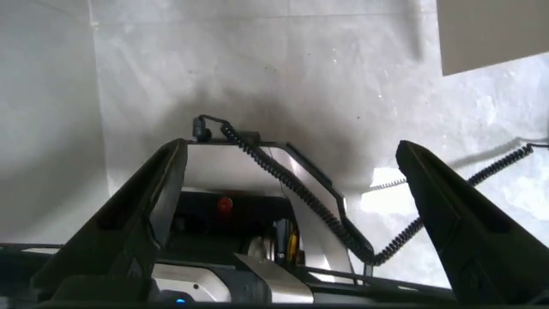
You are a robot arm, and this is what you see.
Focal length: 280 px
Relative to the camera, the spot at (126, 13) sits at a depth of 30.7 inches.
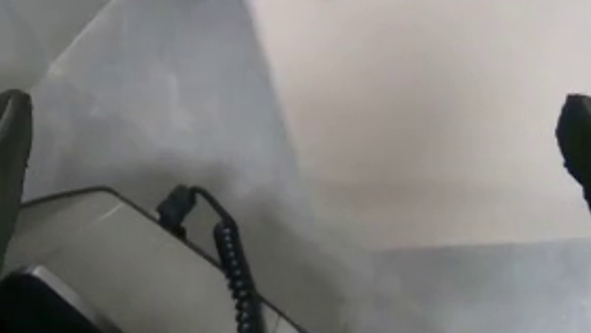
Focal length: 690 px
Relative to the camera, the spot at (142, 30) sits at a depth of 37.0 inches.
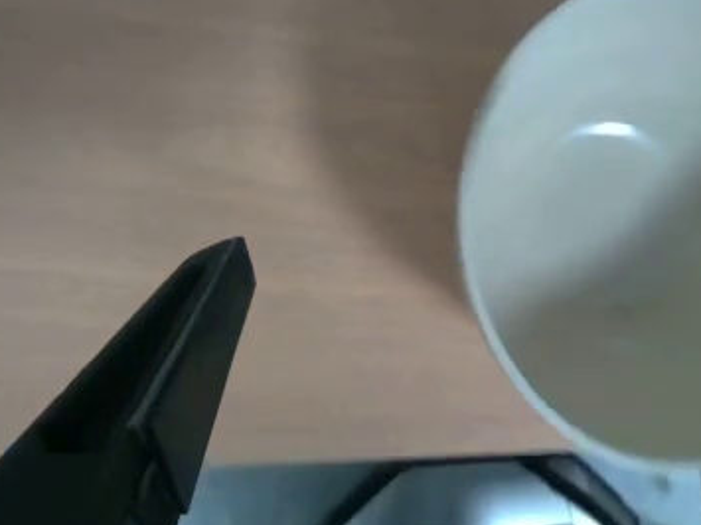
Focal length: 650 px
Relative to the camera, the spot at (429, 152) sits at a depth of 9.5 inches.
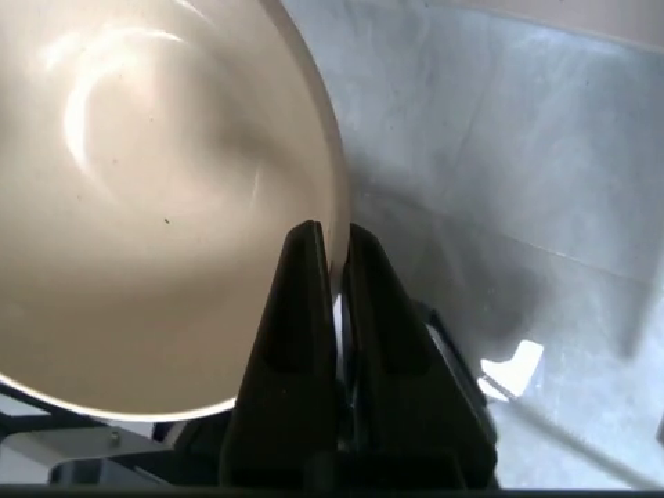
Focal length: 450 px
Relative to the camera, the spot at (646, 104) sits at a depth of 23.6 inches.
